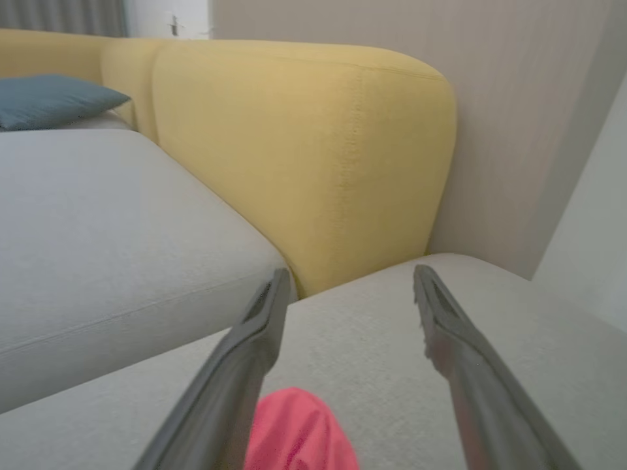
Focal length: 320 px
<question>At which pixel can you see the yellow backrest, and how far away, in centimetres? Answer in JSON.</question>
<answer>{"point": [323, 164], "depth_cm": 50.8}</answer>
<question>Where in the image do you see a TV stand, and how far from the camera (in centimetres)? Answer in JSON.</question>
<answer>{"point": null, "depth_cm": null}</answer>
<question>Is a blue pillow in the frame? Answer in JSON.</question>
<answer>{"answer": true}</answer>
<question>At what distance from the camera does the spot at pixel (177, 309) appear? (Unit: centimetres) Answer in JSON.</question>
<answer>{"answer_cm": 45.9}</answer>
<question>Estimate the real-world distance between the spot at pixel (408, 38) and the spot at pixel (605, 438). (Unit: centimetres) Answer in JSON.</question>
<answer>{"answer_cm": 76.1}</answer>
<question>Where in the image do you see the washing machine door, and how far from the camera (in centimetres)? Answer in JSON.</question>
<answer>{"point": null, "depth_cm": null}</answer>
